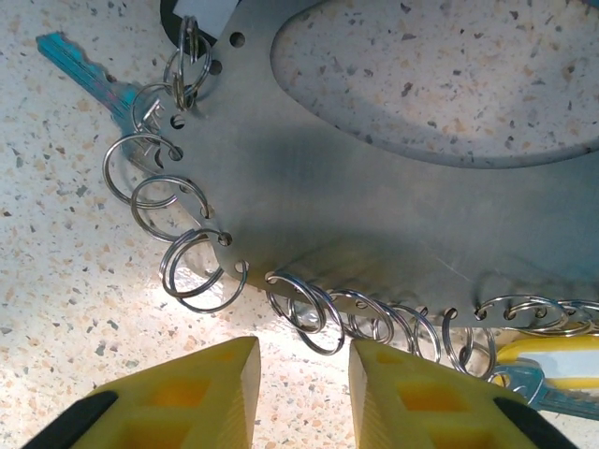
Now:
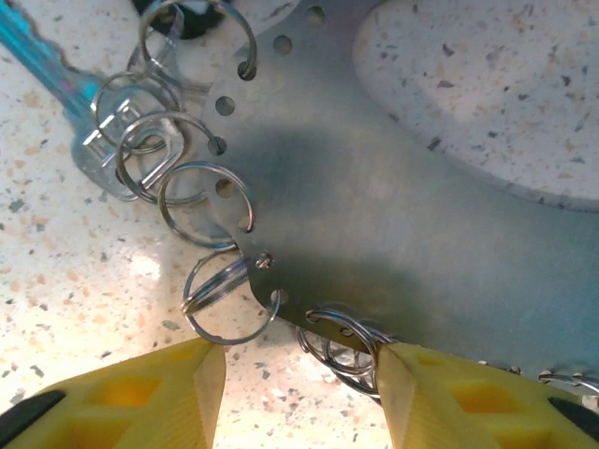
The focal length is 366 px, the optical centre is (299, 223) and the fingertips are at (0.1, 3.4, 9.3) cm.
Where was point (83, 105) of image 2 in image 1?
[125, 108]
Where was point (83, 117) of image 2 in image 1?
[126, 118]
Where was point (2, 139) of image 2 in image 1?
[65, 140]
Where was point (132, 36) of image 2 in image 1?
[151, 42]
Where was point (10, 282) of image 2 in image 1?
[84, 254]
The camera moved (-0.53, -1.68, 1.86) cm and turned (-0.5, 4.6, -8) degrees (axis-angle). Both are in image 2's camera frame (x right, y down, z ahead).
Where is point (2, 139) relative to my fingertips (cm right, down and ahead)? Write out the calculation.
Same point in image 1: (65, 140)
Lens distortion: small
Corrected for the turn = (65, 140) rotated by (0.5, -4.6, 8) degrees = (36, 96)
Disparity in y = 96 - 139 = -43 px
Pixels from centre = 96 - 223 = -127 px
Depth = (focal length * move down - pixels from centre * move ahead) / disparity = (366 * (-1.68) - (-127) * 1.86) / (-43) = (-614.88 - (-236.22)) / (-43) = -378.66 / (-43) = 8.8 cm
Right of the camera ≈ -7.3 cm
Down from the camera ≈ -2.1 cm
Offset = (right, down, depth) - fingertips = (-7.3, -2.1, 8.8) - (0.1, 3.4, 9.3) = (-7.4, -5.5, -0.5) cm
Would the fingertips close on that exact spot? no
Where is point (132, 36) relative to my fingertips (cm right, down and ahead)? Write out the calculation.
Same point in image 1: (151, 42)
Lens distortion: small, but the shift is too small to rely on once the turn is undone
Depth ≈ 8.1 cm
Right of the camera = (x - centre x) * depth / focal length = (132 - 299) * 8.1 / 366 = -3.7 cm
Down from the camera = (y - centre y) * depth / focal length = (36 - 223) * 8.1 / 366 = -4.1 cm
Offset = (right, down, depth) - fingertips = (-3.7, -4.1, 8.1) - (0.1, 3.4, 9.3) = (-3.8, -7.5, -1.2) cm
Would the fingertips close on that exact spot? no
